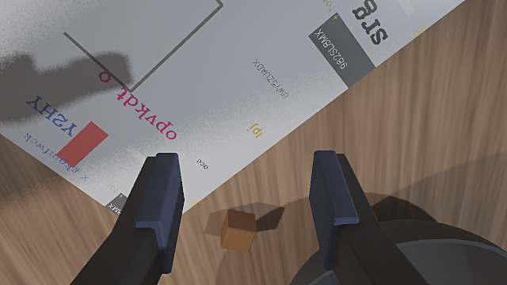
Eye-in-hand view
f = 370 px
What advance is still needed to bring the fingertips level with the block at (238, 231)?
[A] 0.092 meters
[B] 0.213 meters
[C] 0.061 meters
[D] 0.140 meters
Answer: A
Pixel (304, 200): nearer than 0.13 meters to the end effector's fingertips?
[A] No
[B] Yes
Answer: A
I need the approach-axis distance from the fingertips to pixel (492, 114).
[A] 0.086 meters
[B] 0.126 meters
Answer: B
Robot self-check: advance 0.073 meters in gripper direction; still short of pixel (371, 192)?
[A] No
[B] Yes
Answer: B
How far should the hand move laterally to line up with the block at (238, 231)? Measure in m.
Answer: left: 0.007 meters
